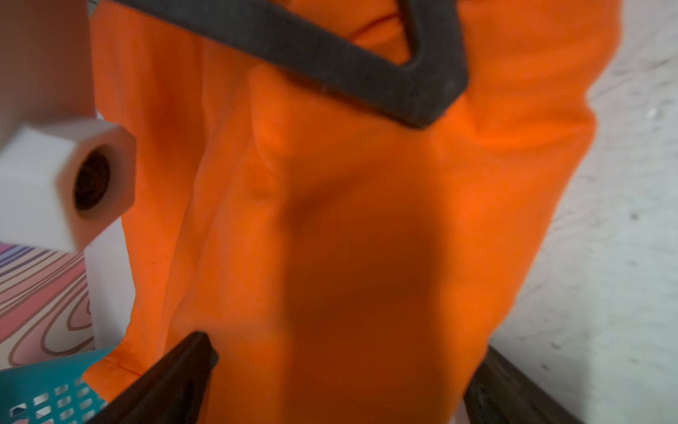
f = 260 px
depth to pixel (x=527, y=361): 9.3 centimeters
lens-to-pixel (x=610, y=54) distance: 6.3 centimeters
pixel (x=584, y=246) camera distance: 8.1 centimeters
pixel (x=633, y=110) depth from viewpoint: 7.2 centimeters
measured distance pixel (x=513, y=386) to pixel (x=510, y=304): 2.0 centimeters
pixel (x=521, y=42) camera depth: 6.3 centimeters
